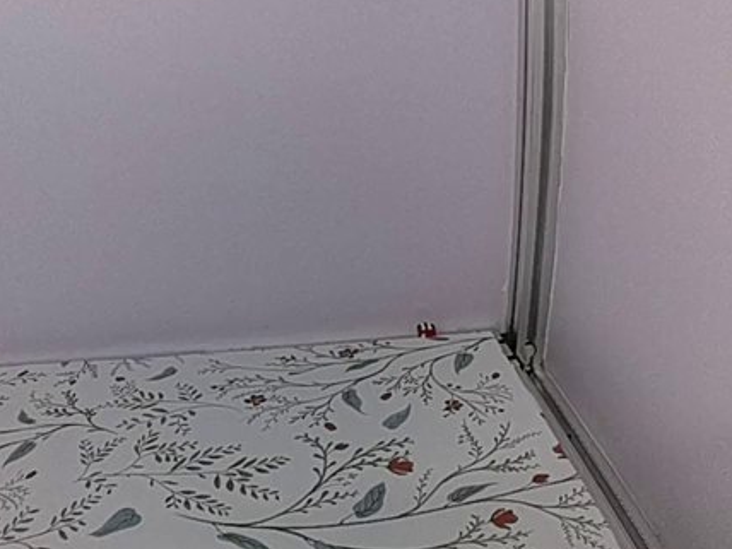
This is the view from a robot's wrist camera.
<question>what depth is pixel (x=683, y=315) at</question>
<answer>29.3 cm or so.</answer>
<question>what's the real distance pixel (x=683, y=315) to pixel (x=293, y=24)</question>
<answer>It's about 34.4 cm.</answer>
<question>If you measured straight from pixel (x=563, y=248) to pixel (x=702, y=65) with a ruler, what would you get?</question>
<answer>Roughly 22.4 cm.</answer>
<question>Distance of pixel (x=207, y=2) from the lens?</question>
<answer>Somewhere near 40.9 cm.</answer>
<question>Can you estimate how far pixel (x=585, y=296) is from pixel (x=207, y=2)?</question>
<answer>That's roughly 36.9 cm.</answer>
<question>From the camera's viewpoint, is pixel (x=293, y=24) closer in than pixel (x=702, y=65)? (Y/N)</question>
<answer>N</answer>
